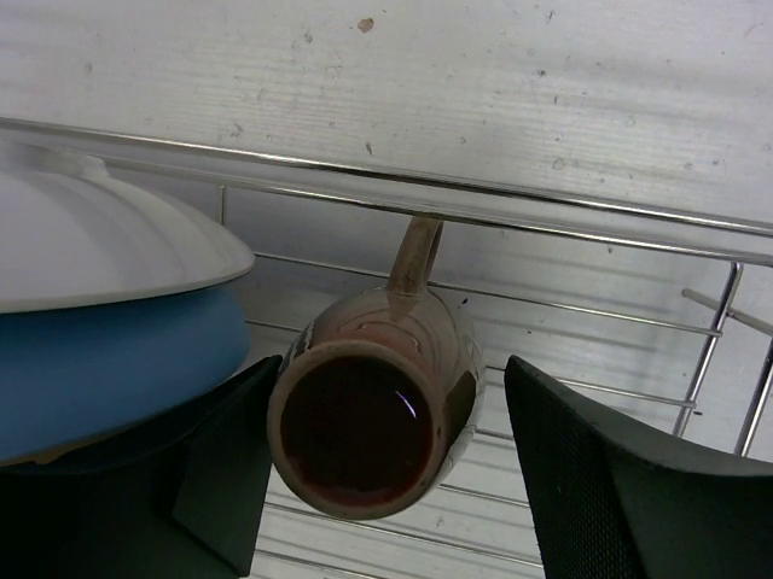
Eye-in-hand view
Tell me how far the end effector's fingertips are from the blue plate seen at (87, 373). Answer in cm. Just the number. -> 8.5
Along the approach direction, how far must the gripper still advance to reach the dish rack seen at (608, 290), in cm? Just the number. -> 4.3
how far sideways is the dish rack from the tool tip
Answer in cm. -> 8.7 right
